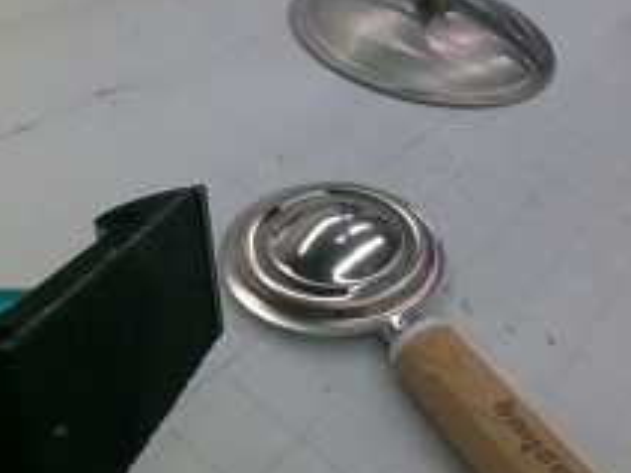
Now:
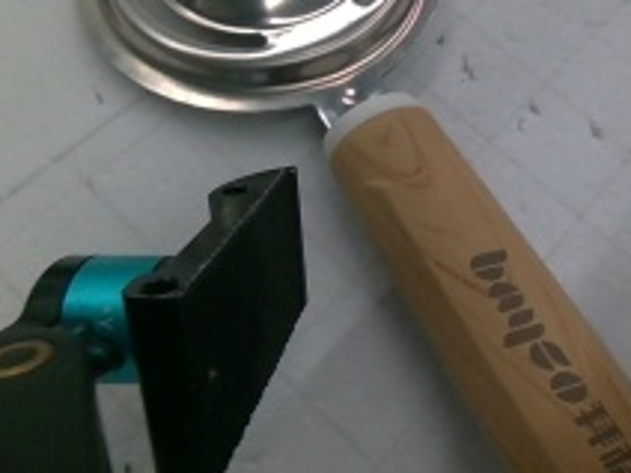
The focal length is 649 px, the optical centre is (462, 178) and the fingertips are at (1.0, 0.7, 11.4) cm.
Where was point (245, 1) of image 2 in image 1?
[324, 268]
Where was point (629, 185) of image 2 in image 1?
[576, 373]
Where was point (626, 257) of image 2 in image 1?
[582, 417]
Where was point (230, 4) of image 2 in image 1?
[320, 271]
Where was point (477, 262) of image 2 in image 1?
[498, 407]
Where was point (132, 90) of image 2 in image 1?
[258, 326]
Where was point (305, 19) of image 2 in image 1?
[366, 279]
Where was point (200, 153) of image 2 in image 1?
[307, 364]
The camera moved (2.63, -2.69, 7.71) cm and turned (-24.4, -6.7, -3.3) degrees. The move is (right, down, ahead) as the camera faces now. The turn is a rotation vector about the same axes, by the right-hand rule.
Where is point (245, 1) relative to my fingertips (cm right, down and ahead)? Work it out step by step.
Match in image 1: (324, 268)
Lens distortion: small
Corrected for the turn = (324, 268) rotated by (24.4, 6.7, 3.3) degrees = (403, -20)
Shift in x = 403 - 245 = 158 px
Pixels from centre = 403 - 462 = -59 px
Depth = (focal length * move right - pixels from centre * move ahead) / shift = (649 * 2.63 - (-59) * 7.71) / 158 = (1706.87 - (-454.89)) / 158 = 2161.76 / 158 = 13.7 cm
Right of the camera = (x - centre x) * depth / focal length = (245 - 462) * 13.7 / 649 = -4.6 cm
Down from the camera = (y - centre y) * depth / focal length = (1 - 178) * 13.7 / 649 = -3.7 cm
From the fingertips = (right, down, depth) - fingertips = (-4.6, -3.7, 13.7) - (1.0, 0.7, 11.4) = (-5.6, -4.4, 2.3) cm
Would the fingertips close on that exact spot? no
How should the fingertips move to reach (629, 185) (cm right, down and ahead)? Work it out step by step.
Match in image 1: (576, 373)
Lens distortion: small
Corrected for the turn = (576, 373) rotated by (24.4, 6.7, 3.3) degrees = (648, 100)
Shift in y = 100 - 185 = -85 px
Pixels from centre = 100 - 178 = -78 px
Depth = (focal length * move down - pixels from centre * move ahead) / shift = (649 * (-2.69) - (-78) * 7.71) / (-85) = (-1745.81 - (-601.38)) / (-85) = -1144.43 / (-85) = 13.5 cm
Right of the camera = (x - centre x) * depth / focal length = (629 - 462) * 13.5 / 649 = 3.5 cm
Down from the camera = (y - centre y) * depth / focal length = (185 - 178) * 13.5 / 649 = 0.1 cm
From the fingertips = (right, down, depth) - fingertips = (3.5, 0.1, 13.5) - (1.0, 0.7, 11.4) = (2.5, -0.6, 2.1) cm
Would the fingertips close on that exact spot? no
